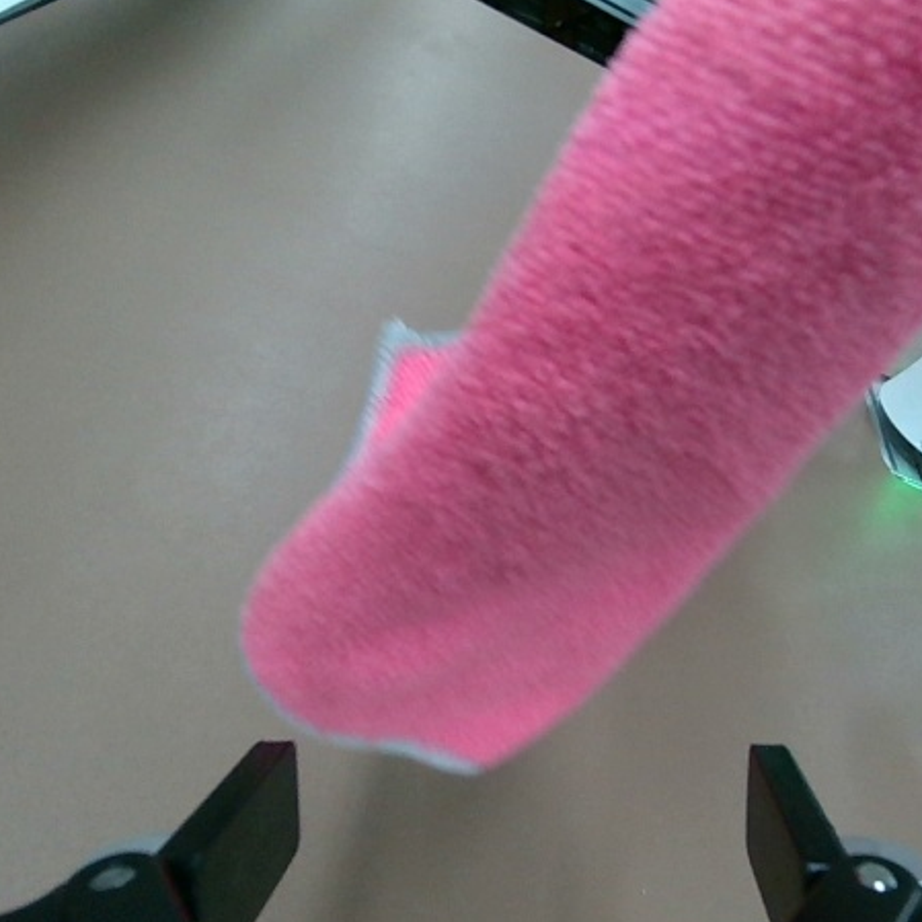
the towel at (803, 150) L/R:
Right
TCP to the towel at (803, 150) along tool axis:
0.2 inches
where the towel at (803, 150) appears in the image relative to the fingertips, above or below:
Above
